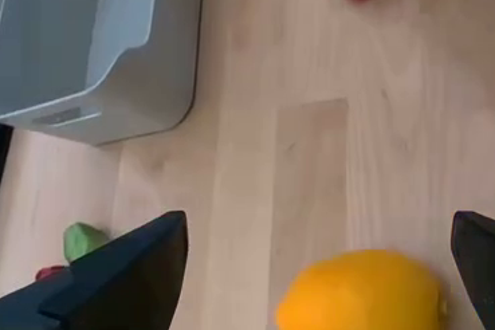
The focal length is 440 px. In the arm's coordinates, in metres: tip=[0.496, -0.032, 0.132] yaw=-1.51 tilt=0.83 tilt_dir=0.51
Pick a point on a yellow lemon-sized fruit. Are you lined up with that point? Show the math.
Yellow lemon-sized fruit: pixel (357, 311)
Going straight down, the gripper lands at: (397, 277)
Gap right in the picture ≈ -0.016 m
Gap up in the picture ≈ -0.013 m
Picture right, in the arm's axes = (cos(yaw), sin(yaw)) = (cos(-1.51), sin(-1.51)) = (0.061, -0.998)
Picture up, in the arm's axes = (-sin(yaw), cos(yaw)) = (0.998, 0.061)
Move = gap right * picture right + gap up * picture up = -0.016 * (0.061, -0.998) + (-0.013) * (0.998, 0.061) = (-0.014, 0.015) m
Goal = tip + move = (0.496, -0.032) + (-0.014, 0.015) = (0.482, -0.017) m
Distance to move = sqrt((-0.014)^2 + 0.015^2) = 0.021 m
Lined up (within 0.02 m)? 0.021 >= 0.02, so no
